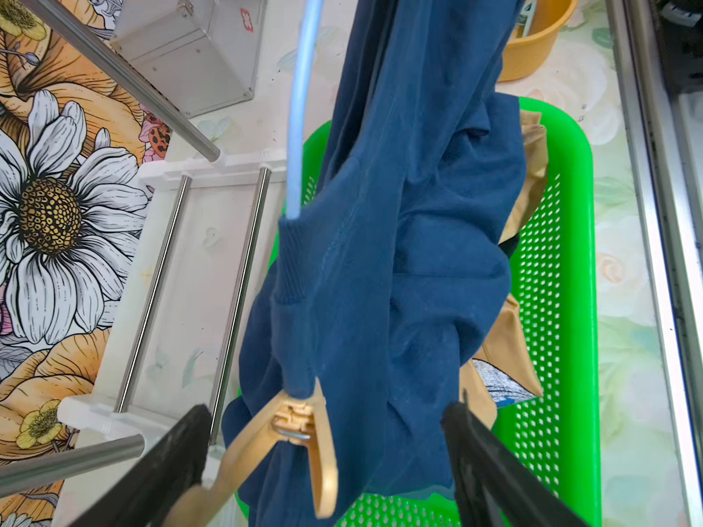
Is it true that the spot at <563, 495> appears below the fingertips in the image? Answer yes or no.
Yes.

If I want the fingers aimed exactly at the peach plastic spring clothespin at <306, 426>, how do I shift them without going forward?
Aligning the claw with the peach plastic spring clothespin at <306, 426> in the end effector's frame takes 0.9 centimeters left and 0.6 centimeters down.

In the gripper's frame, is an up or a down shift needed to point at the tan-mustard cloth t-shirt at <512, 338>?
For pointing at the tan-mustard cloth t-shirt at <512, 338>, the required vertical shift in gripper coordinates is down.

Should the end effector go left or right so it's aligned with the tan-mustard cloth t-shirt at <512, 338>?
For alignment with the tan-mustard cloth t-shirt at <512, 338>, the direction of travel is right.

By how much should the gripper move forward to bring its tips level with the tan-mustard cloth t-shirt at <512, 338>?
The tan-mustard cloth t-shirt at <512, 338> lies ahead of the gripper tips, along the gripper axis, by 9.9 centimeters.

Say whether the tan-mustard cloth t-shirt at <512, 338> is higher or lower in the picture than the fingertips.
In the picture, the tan-mustard cloth t-shirt at <512, 338> appears higher than the fingertips.

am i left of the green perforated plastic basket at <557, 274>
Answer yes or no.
yes

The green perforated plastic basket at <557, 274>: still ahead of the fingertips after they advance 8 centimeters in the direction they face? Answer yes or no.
yes

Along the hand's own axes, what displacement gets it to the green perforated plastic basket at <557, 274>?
Using the gripper's own axes, the move from the fingertips to the green perforated plastic basket at <557, 274> is 17.0 centimeters right, 2.4 centimeters down and 13.0 centimeters forward.

